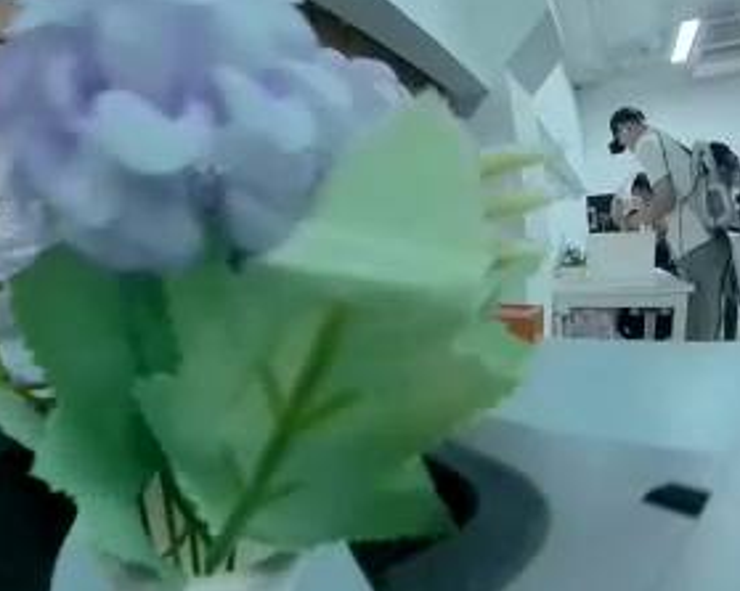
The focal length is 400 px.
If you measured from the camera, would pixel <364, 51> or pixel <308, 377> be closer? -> Going with pixel <308, 377>.
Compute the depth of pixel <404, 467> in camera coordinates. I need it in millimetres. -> Estimated at 80 millimetres.
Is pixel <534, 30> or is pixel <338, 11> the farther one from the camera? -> Pixel <534, 30>, it's more distant.
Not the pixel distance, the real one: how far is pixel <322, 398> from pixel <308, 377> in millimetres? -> Roughly 5 millimetres in a straight line.
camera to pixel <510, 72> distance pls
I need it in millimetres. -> Its depth is about 1160 millimetres.
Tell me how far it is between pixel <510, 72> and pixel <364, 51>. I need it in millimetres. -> roughly 610 millimetres
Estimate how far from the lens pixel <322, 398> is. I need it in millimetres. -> The camera is 70 millimetres from pixel <322, 398>.
